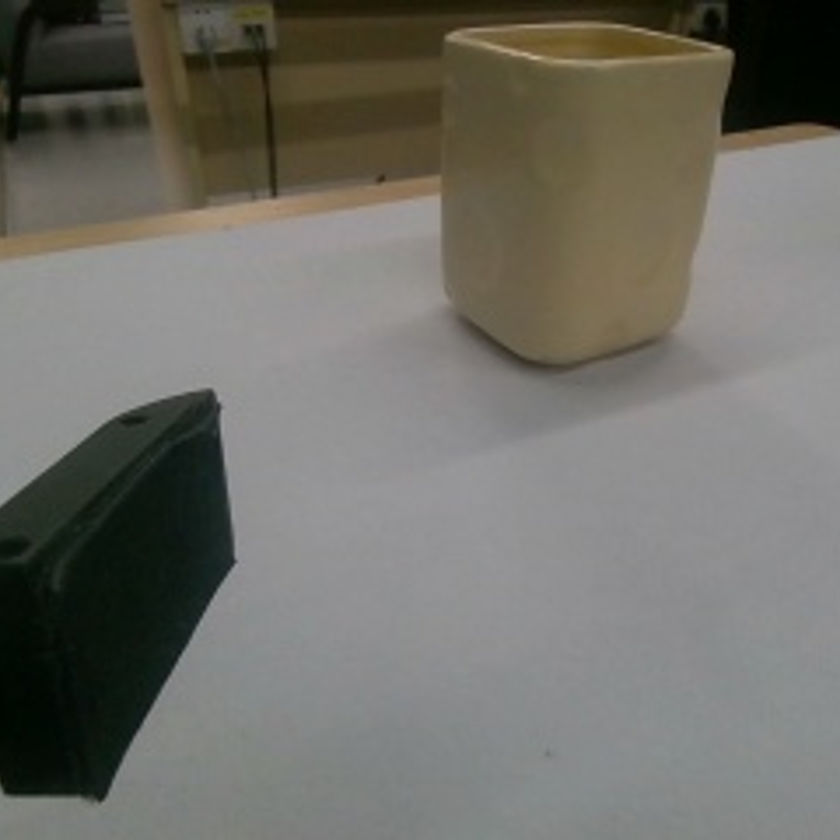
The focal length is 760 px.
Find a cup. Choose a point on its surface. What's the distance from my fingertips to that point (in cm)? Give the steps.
Where the fingertips would meet: pixel (550, 433), depth: about 11.2 cm
Cup: pixel (582, 103), depth: about 23.7 cm
Ahead = object depth - fingertip depth = 23.7 - 11.2 = 12.5 cm
Right of the fingertips: about 2.1 cm
Down from the fingertips: about -10.1 cm
Distance = sqrt(ahead^2 + right^2 + down^2) = sqrt(12.5^2 + 2.1^2 + (-10.1)^2) = 16.2 cm
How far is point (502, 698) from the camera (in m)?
0.18
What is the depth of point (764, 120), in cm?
152.3
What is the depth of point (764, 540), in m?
0.22
